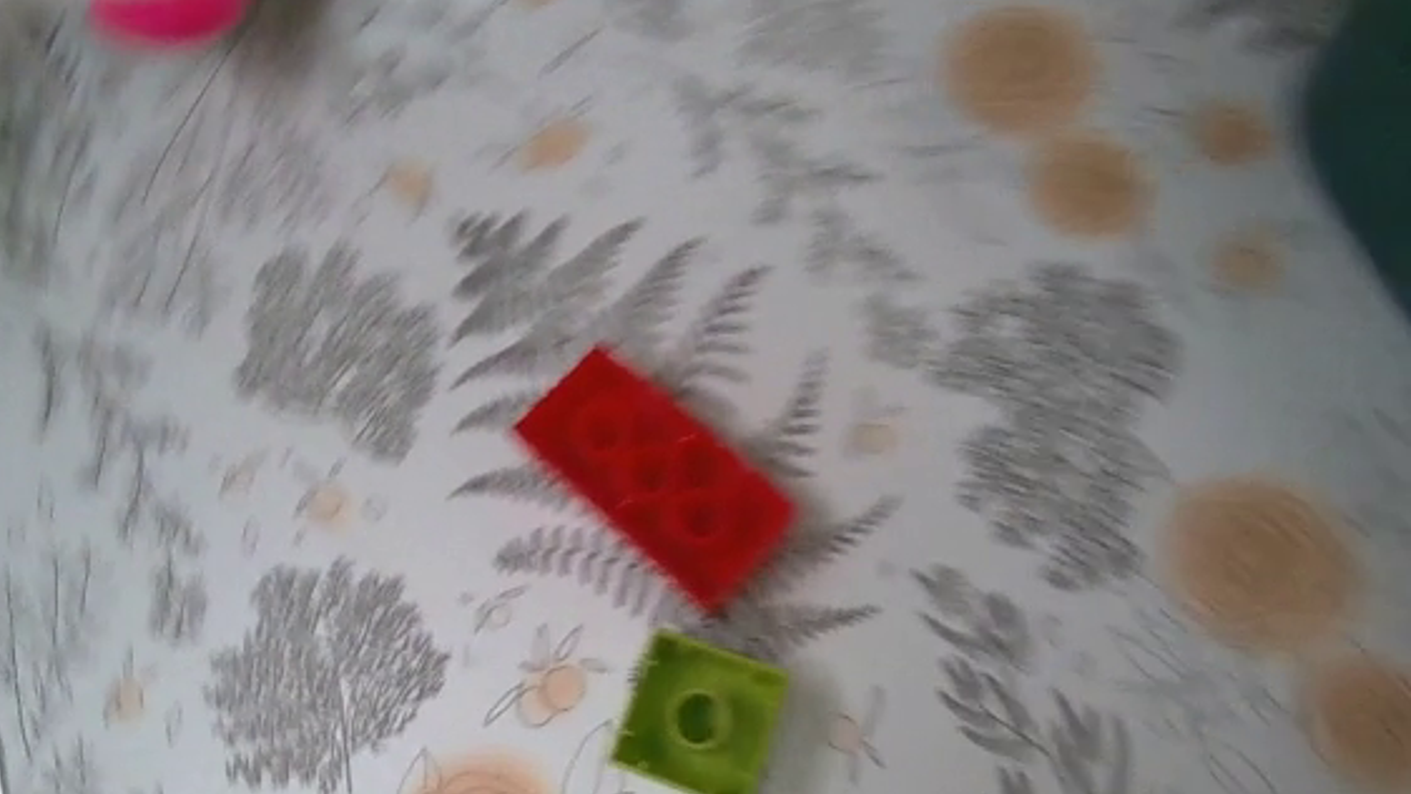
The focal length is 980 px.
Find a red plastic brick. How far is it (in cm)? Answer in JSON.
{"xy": [684, 496], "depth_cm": 22.7}
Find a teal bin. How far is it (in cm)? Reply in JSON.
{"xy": [1357, 89], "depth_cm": 21.2}
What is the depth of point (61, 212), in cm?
29.9
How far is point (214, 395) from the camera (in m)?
0.27
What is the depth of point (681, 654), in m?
0.22
